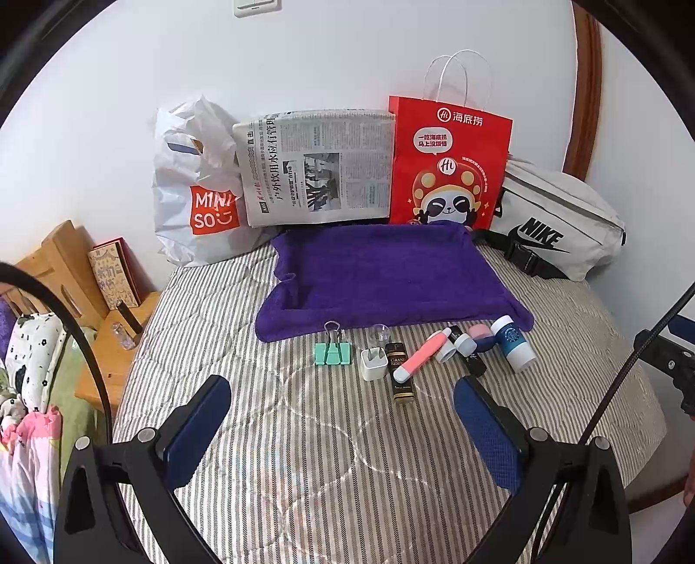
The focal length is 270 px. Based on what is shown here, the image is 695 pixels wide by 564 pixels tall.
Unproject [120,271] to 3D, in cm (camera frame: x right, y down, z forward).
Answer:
(-63.6, -8.6, 56.2)

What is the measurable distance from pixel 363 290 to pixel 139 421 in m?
0.375

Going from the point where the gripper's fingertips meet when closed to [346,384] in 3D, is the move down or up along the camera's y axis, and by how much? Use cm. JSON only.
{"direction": "down", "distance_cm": 6.1}

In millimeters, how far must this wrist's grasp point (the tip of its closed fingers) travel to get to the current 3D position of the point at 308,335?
222

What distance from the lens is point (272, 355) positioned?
0.326 meters

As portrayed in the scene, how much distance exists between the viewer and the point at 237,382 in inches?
11.67

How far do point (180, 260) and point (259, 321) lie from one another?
10.13 inches

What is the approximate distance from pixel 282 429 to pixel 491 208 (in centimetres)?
54.5

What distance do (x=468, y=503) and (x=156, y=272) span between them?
0.857 m

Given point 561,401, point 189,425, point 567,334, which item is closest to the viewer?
point 189,425

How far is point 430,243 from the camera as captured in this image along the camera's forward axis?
0.480 meters

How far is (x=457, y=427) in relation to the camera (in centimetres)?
25.0

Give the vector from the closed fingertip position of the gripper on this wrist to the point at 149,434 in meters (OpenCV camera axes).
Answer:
(-0.061, 0.007, -0.071)

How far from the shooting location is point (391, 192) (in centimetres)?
45.6

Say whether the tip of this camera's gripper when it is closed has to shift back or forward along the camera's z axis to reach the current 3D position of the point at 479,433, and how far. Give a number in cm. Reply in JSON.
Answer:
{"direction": "back", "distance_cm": 5.0}

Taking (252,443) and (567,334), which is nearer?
(252,443)

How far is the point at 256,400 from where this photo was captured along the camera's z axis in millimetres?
282

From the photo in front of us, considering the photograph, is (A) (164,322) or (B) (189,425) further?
(A) (164,322)

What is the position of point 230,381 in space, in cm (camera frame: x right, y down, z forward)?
(-13.7, 9.8, 29.8)

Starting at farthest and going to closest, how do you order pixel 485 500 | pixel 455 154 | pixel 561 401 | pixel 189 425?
pixel 455 154
pixel 561 401
pixel 485 500
pixel 189 425

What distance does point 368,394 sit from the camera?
0.943 ft

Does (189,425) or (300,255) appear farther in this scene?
(300,255)

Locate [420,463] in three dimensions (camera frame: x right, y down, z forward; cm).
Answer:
(7.8, 16.3, 22.5)

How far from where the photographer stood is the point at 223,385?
9.9 centimetres

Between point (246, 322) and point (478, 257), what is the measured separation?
0.393 meters

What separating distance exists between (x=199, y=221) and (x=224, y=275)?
0.110 metres

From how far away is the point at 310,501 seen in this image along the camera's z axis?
200mm
